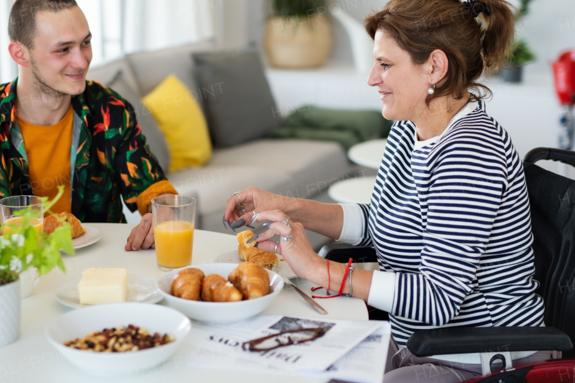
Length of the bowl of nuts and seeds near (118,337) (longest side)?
0.22 m or so.
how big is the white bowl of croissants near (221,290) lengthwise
0.20 m, roughly.
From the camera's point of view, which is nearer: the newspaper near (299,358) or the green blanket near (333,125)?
It's the newspaper.
